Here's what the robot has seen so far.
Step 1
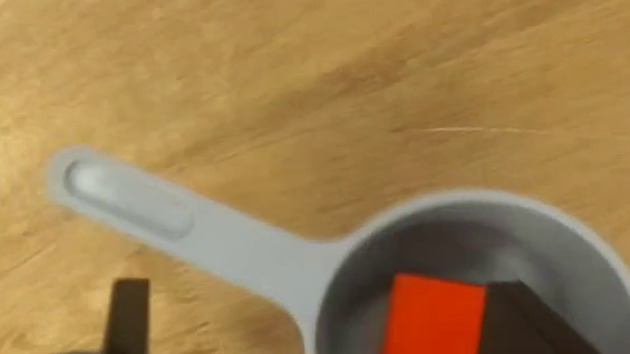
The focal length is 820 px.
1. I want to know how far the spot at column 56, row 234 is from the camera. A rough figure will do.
The spot at column 56, row 234 is at a depth of 28 cm.
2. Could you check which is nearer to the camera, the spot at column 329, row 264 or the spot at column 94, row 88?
Looking at the spot at column 329, row 264 and the spot at column 94, row 88, what sits nearer the lens is the spot at column 329, row 264.
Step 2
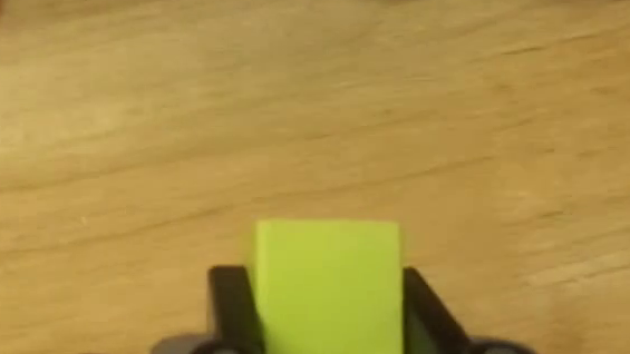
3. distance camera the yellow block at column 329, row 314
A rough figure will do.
Measured from the camera, the yellow block at column 329, row 314 is 15 cm away.
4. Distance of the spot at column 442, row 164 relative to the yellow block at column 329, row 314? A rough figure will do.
The straight-line distance between the yellow block at column 329, row 314 and the spot at column 442, row 164 is 12 cm.
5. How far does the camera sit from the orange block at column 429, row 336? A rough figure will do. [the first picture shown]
The orange block at column 429, row 336 appears at a camera distance of 25 cm.
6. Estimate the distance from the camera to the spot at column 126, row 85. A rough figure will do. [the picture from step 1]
The spot at column 126, row 85 is at a depth of 29 cm.
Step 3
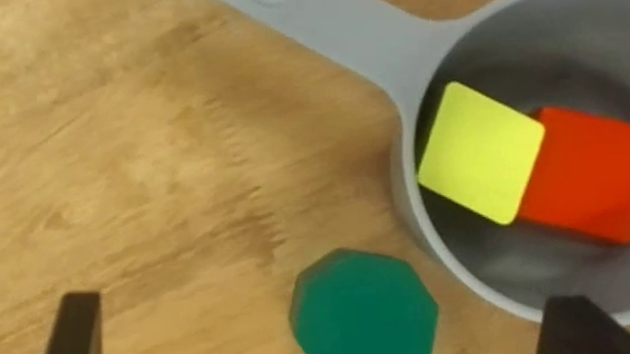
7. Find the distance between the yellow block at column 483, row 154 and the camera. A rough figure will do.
In camera coordinates, the yellow block at column 483, row 154 has a depth of 23 cm.
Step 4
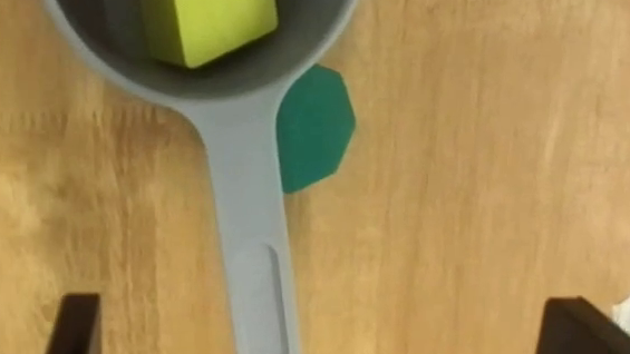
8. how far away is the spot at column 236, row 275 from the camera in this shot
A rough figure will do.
From where the picture was taken, the spot at column 236, row 275 is about 22 cm away.
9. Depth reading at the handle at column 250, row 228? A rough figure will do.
Measured from the camera, the handle at column 250, row 228 is 22 cm away.
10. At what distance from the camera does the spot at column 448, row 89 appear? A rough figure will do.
The spot at column 448, row 89 has a depth from the camera of 30 cm.
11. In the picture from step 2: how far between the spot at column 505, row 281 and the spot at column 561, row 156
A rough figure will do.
A straight line from the spot at column 505, row 281 to the spot at column 561, row 156 would be 4 cm long.
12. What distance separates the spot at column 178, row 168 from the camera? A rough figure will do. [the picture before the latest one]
The depth at the spot at column 178, row 168 is 27 cm.
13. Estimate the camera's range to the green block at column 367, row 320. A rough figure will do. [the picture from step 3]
Seen from the camera, the green block at column 367, row 320 lies at a depth of 23 cm.
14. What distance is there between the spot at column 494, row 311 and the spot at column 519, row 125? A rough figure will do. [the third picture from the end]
As the crow flies, the spot at column 494, row 311 to the spot at column 519, row 125 is 6 cm.
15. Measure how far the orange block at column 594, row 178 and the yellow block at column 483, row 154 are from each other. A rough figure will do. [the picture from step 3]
Measured in 3D, the distance from the orange block at column 594, row 178 to the yellow block at column 483, row 154 is 3 cm.
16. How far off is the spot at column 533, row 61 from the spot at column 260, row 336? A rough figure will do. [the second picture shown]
From the spot at column 260, row 336 to the spot at column 533, row 61 it is 16 cm.
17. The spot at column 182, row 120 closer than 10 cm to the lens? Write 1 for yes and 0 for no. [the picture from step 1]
0
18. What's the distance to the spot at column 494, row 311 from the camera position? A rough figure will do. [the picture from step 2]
The estimated depth of the spot at column 494, row 311 from the camera is 26 cm.
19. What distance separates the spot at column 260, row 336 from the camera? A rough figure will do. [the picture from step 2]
Along the camera's viewing axis, the spot at column 260, row 336 is 14 cm out.
